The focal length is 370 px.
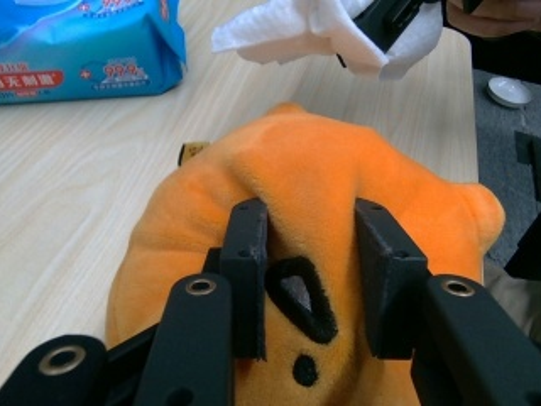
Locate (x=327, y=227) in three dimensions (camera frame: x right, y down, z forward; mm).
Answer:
(15, 6, 97)

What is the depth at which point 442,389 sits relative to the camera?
65 mm

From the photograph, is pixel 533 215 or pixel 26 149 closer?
pixel 26 149

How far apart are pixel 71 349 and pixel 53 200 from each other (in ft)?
0.61

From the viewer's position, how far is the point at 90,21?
233 mm

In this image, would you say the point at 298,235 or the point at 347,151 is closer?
the point at 298,235

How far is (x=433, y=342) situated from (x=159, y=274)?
0.07 meters

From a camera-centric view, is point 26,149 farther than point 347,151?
Yes

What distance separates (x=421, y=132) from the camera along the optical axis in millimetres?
285

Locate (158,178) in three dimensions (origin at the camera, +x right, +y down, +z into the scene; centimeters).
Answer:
(-7.1, -1.5, 23.2)

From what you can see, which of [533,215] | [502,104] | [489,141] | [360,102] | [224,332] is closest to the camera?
[224,332]

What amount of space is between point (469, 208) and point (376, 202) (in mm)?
31

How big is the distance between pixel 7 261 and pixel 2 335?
40 mm

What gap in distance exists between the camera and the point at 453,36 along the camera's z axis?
0.39m

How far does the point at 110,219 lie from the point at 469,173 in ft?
0.80

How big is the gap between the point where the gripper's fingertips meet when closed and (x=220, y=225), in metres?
0.03

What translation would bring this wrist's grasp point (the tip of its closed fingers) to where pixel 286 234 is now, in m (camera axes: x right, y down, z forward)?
(-0.006, 0.001, -0.015)

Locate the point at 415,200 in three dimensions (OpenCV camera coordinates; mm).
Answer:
(47, -1, 118)

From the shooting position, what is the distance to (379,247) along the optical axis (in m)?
0.08

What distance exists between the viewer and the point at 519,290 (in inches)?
12.83

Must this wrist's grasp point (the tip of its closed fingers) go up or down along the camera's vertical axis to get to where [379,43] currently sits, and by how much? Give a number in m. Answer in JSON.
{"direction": "up", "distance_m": 0.073}

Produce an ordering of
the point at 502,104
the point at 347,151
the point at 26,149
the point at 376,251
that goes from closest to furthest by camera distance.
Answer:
the point at 376,251 → the point at 347,151 → the point at 26,149 → the point at 502,104

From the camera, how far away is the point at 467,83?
33.3 centimetres

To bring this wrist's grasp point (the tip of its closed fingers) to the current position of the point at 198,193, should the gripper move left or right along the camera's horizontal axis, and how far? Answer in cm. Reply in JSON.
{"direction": "left", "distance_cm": 3.2}

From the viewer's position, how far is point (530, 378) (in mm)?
49

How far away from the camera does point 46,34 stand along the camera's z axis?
223 mm
